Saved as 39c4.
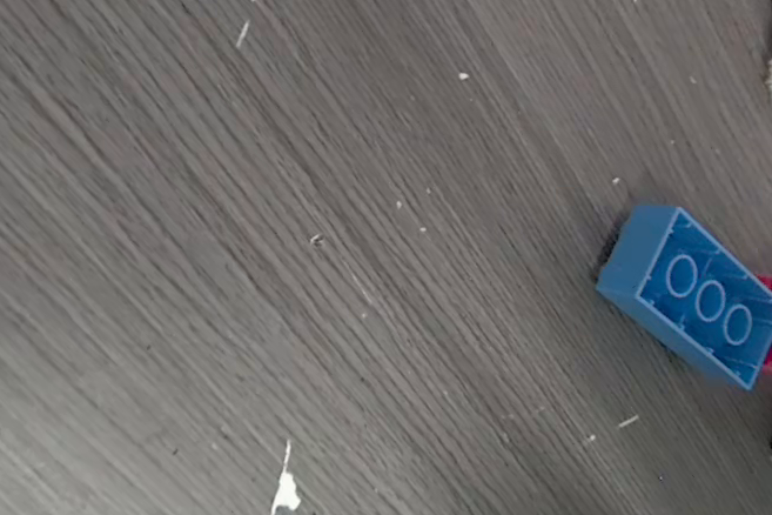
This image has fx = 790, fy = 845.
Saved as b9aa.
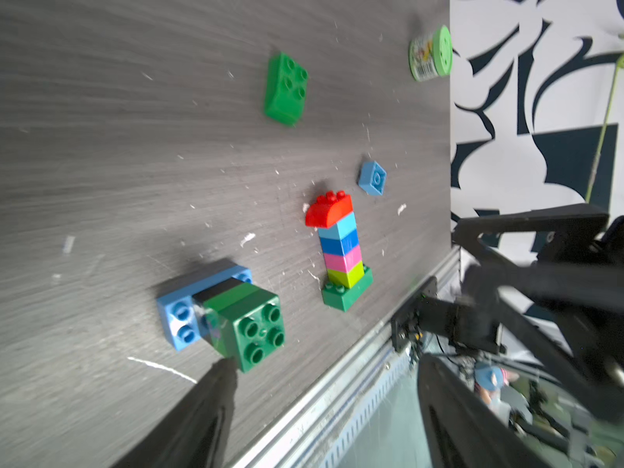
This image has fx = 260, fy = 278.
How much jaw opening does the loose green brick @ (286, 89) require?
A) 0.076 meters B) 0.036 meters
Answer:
B)
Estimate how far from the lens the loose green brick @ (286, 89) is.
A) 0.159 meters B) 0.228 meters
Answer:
B)
